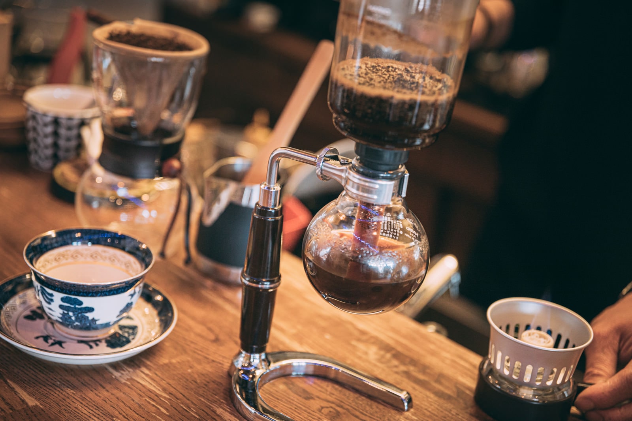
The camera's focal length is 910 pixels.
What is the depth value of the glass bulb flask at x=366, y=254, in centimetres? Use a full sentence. The glass bulb flask at x=366, y=254 lies at roughly 62.4 cm from the camera.
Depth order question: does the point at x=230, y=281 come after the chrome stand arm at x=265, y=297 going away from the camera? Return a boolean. True
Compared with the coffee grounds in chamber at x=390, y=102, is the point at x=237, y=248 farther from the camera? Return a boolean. True
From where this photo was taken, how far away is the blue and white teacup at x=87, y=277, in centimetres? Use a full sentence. From where the picture was taken, the blue and white teacup at x=87, y=277 is about 73.5 cm away.
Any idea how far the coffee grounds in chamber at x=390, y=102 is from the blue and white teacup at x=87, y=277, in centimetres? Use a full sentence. The distance separating the coffee grounds in chamber at x=390, y=102 and the blue and white teacup at x=87, y=277 is roughly 30.5 cm.
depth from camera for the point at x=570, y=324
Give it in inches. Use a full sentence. The camera sees the point at x=570, y=324 at a depth of 28.5 in.
